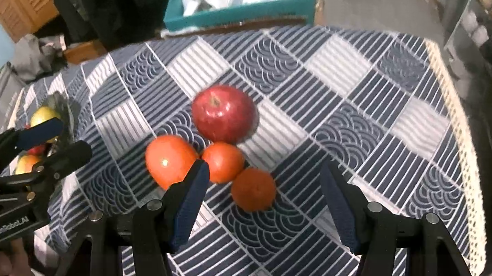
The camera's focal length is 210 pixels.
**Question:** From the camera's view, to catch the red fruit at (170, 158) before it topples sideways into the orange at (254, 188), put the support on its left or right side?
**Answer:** right

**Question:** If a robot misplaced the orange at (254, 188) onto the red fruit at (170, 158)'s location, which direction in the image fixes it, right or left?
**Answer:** right

